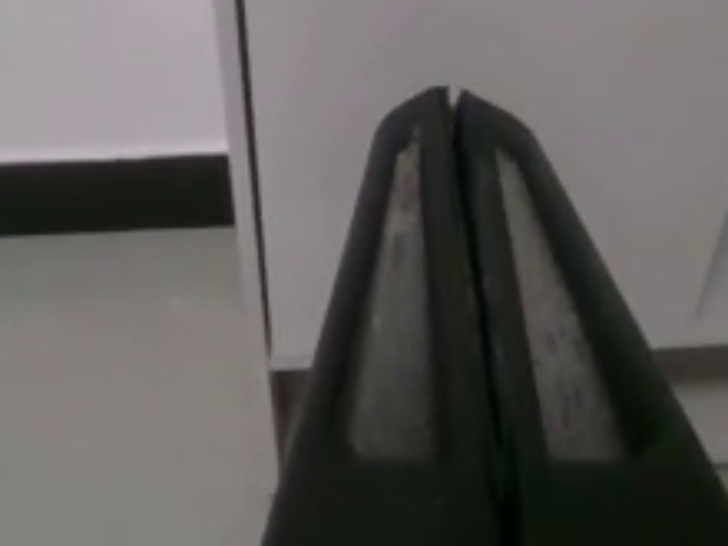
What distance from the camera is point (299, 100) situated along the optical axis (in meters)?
0.498

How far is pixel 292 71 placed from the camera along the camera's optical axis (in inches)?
19.07

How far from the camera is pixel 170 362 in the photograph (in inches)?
33.04

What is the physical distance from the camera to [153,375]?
0.830m

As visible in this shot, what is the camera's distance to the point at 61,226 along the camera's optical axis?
0.915m

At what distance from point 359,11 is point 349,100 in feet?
0.159

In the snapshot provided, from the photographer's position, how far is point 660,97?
0.523m

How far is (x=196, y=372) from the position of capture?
833mm

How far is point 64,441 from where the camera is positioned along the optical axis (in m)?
0.794

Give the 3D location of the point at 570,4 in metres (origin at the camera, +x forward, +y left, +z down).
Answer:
(0.478, -0.092, -0.120)

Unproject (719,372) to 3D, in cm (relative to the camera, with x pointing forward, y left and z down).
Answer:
(80.1, -25.9, 7.1)

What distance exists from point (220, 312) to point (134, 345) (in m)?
0.071

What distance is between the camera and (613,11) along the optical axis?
48.4cm

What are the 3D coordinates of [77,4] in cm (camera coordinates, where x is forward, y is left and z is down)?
(77.9, 20.9, -19.6)
